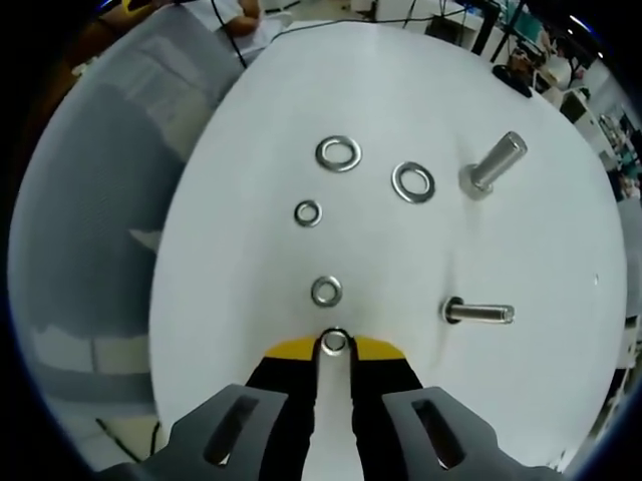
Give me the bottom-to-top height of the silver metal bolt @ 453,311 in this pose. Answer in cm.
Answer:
5.8cm
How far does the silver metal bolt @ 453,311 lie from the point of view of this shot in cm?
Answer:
11.3cm
